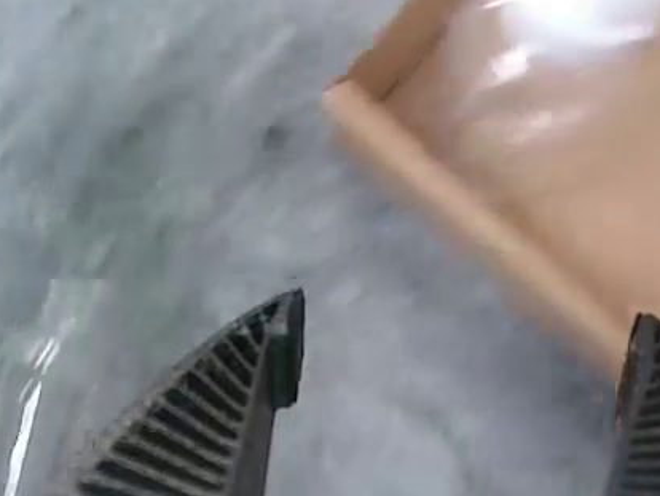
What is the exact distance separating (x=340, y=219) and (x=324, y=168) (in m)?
0.020

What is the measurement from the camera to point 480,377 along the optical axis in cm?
23.6

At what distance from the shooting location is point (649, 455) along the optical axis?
9.3 cm

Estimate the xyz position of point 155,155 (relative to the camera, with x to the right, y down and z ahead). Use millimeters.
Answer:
(-62, -33, 262)

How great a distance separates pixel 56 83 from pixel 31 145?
0.082ft

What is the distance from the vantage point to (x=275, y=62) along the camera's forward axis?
26.7 cm

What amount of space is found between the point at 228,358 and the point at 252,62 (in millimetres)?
172

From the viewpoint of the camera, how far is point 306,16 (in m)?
0.270

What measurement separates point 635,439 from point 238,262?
6.78 inches

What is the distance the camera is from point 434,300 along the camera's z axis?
0.794 feet

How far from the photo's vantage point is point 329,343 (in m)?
0.243

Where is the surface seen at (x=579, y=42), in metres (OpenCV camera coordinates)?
(0.092, -0.076, 0.257)

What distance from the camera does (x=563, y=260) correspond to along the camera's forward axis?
0.244 metres

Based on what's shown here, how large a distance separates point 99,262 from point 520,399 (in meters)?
0.149

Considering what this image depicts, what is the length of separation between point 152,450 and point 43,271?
174 mm

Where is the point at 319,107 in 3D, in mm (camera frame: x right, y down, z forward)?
(-4, -51, 262)

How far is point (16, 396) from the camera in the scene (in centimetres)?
24.8

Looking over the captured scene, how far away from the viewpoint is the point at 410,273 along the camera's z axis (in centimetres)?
24.5
